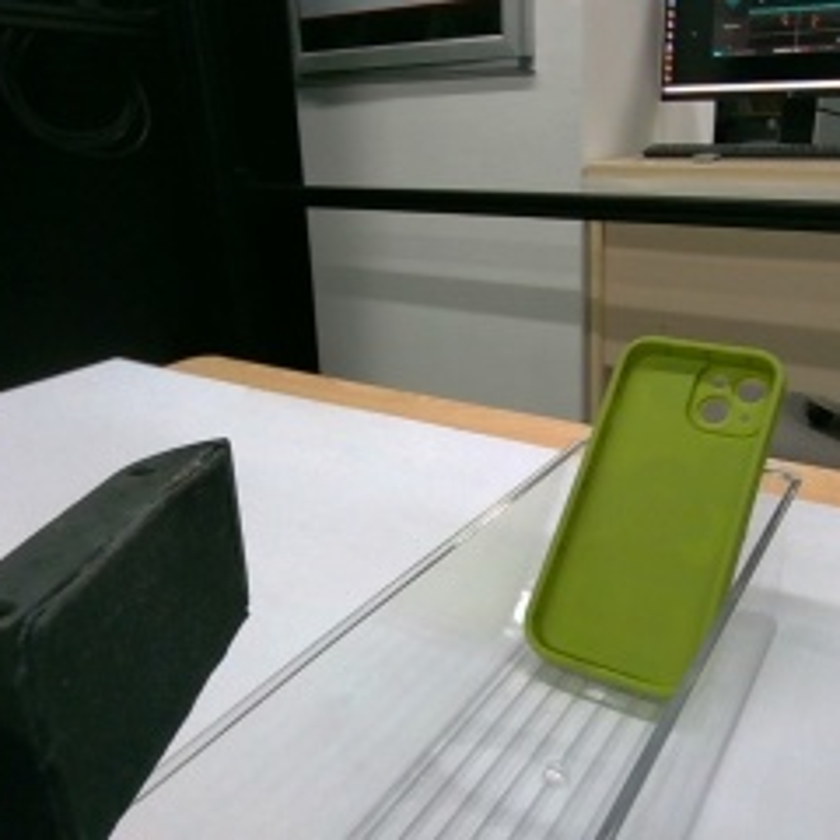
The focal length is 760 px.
width (the case) = 75 millimetres
camera range to the case = 320 millimetres
true length of the case = 152 millimetres
